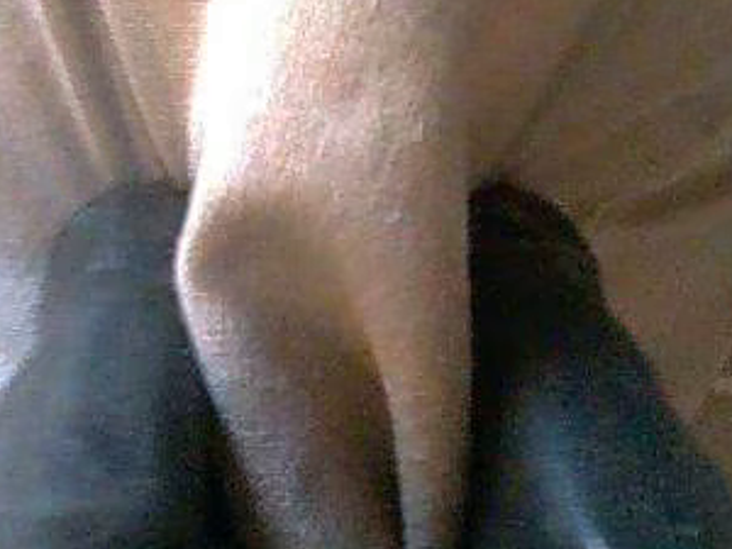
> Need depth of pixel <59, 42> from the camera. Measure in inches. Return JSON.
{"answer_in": 3.1}
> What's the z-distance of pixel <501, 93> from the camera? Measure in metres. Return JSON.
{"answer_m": 0.073}
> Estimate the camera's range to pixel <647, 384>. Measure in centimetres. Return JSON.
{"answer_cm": 6.2}
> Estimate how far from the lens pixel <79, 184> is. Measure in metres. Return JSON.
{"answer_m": 0.082}
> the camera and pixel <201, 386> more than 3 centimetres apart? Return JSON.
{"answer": true}
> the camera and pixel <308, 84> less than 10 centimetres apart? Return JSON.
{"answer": true}
